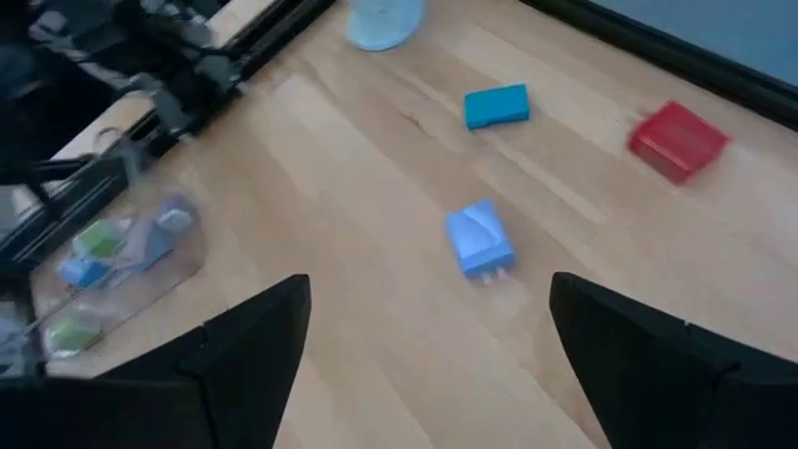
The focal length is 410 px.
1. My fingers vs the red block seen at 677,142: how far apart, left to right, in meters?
That's 0.215 meters to the right.
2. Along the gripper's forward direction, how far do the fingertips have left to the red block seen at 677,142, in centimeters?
22.9 centimeters ahead.
